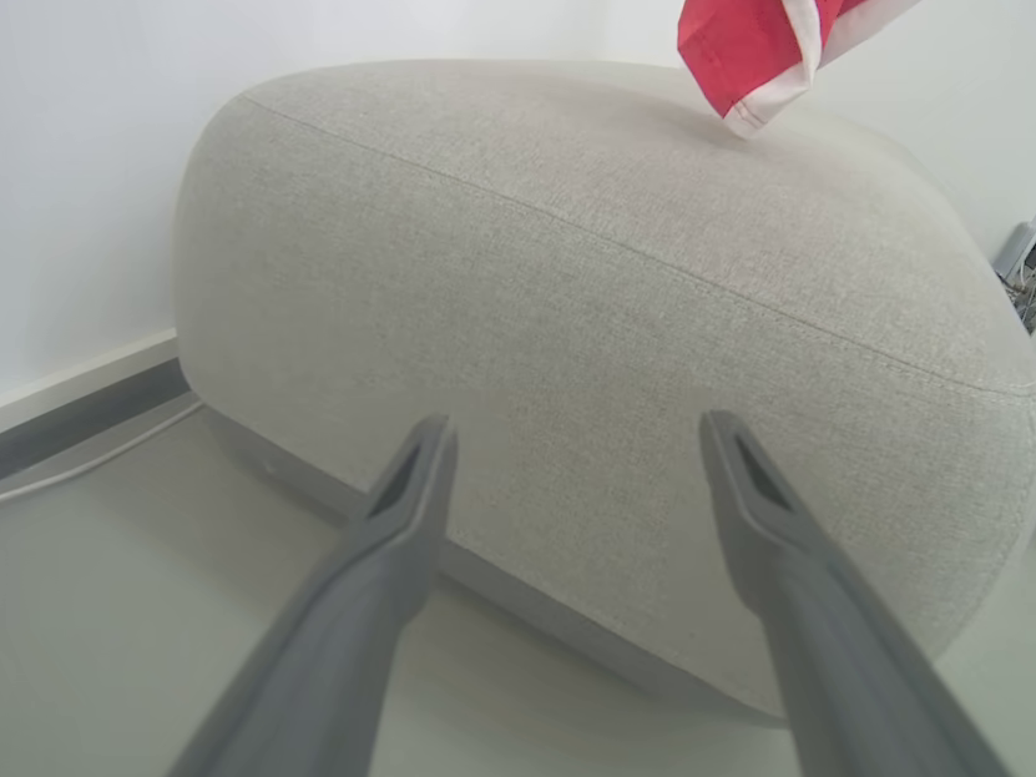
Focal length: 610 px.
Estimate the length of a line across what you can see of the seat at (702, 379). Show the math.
Actual span ≈ 51.5 cm
Opposite edges: (217, 114), (1021, 554)
Apparent span = √((1021 - 217)² + (554 - 114)²) = 917 px
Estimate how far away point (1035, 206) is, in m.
1.31
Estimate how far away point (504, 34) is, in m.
0.85
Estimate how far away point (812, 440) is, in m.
0.28
